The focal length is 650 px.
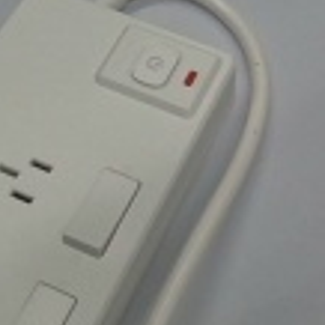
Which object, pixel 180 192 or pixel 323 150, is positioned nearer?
pixel 180 192

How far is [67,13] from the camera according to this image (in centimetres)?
25.1

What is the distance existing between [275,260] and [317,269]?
0.59 inches

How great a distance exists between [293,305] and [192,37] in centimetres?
12.0

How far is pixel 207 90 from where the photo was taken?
23.2 cm

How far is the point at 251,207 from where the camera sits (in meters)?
0.237

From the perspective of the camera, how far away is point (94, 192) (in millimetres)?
213

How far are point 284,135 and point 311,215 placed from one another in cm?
3.5

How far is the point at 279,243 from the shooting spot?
229mm

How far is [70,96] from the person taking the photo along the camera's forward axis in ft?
0.761

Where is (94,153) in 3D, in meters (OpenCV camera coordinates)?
(-0.023, -0.002, 0.221)

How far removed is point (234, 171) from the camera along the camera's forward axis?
0.230 metres

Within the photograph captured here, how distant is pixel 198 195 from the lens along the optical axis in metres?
0.237

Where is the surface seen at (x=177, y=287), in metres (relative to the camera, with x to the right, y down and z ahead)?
(0.005, 0.040, 0.201)

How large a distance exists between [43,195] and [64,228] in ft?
0.048
